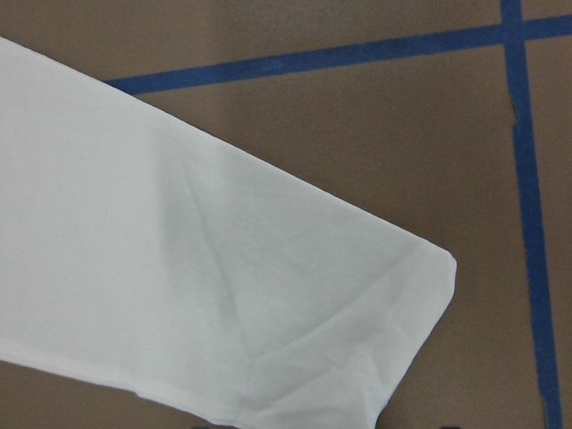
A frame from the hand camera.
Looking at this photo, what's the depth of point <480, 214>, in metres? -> 0.211 metres
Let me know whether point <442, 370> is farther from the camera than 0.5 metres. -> no
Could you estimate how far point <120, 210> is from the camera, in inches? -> 8.9 inches
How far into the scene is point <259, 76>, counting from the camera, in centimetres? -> 21.8 centimetres
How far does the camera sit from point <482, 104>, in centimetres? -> 20.9 centimetres
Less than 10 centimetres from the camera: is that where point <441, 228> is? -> no
